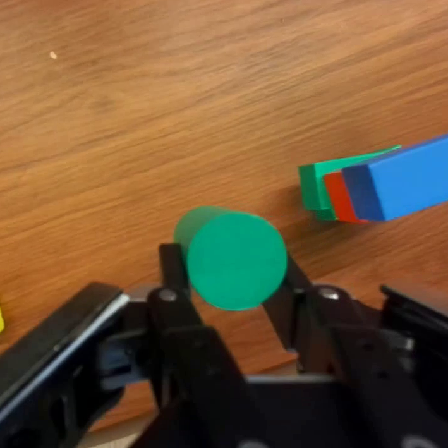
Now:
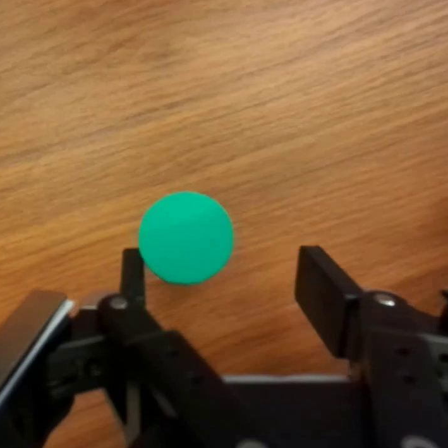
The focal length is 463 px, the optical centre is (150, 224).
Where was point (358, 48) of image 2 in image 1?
[222, 102]
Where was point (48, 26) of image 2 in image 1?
[28, 83]
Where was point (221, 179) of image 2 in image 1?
[141, 182]
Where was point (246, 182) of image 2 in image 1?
[156, 184]
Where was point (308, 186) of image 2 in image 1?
[192, 186]
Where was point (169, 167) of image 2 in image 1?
[109, 175]
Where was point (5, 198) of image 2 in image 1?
[5, 195]
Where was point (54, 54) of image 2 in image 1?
[33, 101]
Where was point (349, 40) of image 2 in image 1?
[216, 97]
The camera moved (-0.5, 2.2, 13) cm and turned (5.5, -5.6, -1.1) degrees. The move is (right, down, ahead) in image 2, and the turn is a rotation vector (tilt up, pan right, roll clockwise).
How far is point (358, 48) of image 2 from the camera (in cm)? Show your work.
In image 1: (222, 102)
Lens distortion: small
With the camera's turn undone = (222, 102) rotated by (-5.5, 5.6, 1.1) degrees = (269, 148)
Shift in y = 148 − 48 = 100 px
Pixels from centre = 148 − 224 = -76 px
Depth = (focal length × move down − pixels from centre × move ahead) ÷ shift = (463 × 2.2 − (-76) × 13) ÷ 100 = (1018.6 − (-988)) ÷ 100 = 2006.6 ÷ 100 = 20.1 cm
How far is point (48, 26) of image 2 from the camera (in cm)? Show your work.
In image 1: (28, 83)
Lens distortion: small
With the camera's turn undone = (28, 83) rotated by (-5.5, 5.6, 1.1) degrees = (80, 131)
Shift in y = 131 − 26 = 105 px
Pixels from centre = 131 − 224 = -93 px
Depth = (focal length × move down − pixels from centre × move ahead) ÷ shift = (463 × 2.2 − (-93) × 13) ÷ 105 = (1018.6 − (-1209)) ÷ 105 = 2227.6 ÷ 105 = 21.2 cm
